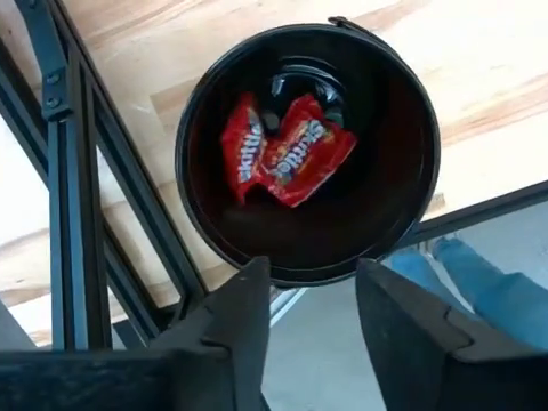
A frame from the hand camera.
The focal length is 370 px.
> Are my finger tips less than 9 cm off from the red candy packet located at 312,148?
No.
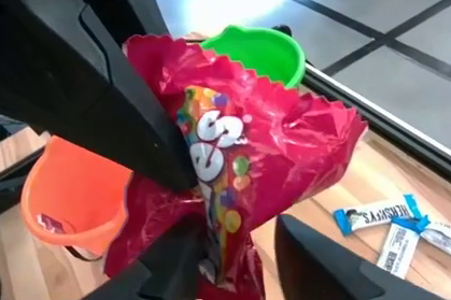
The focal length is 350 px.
> Are my finger tips less than 2 cm off from the bright printed wrapper located at 272,138?
No.
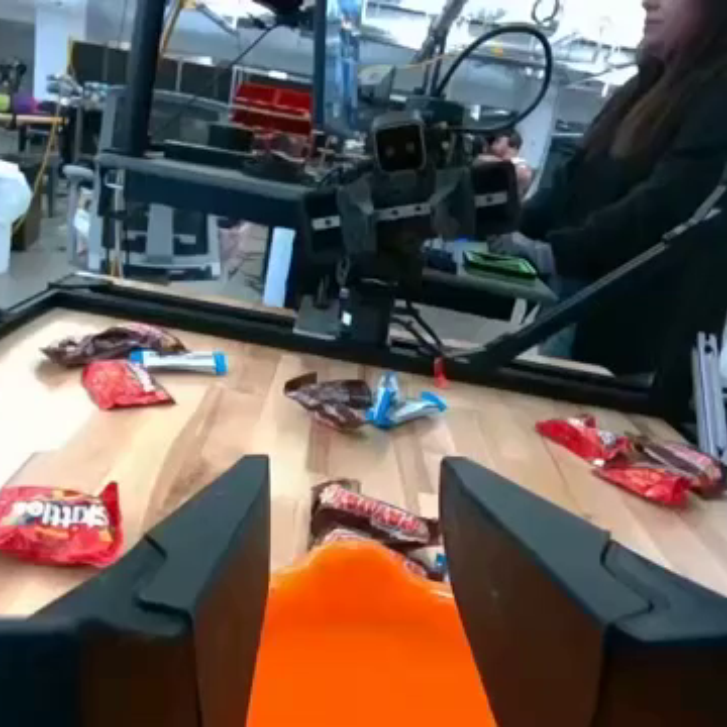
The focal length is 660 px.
> Are my finger tips less than 20 cm off from the brown candy bar located at 344,507?
No.
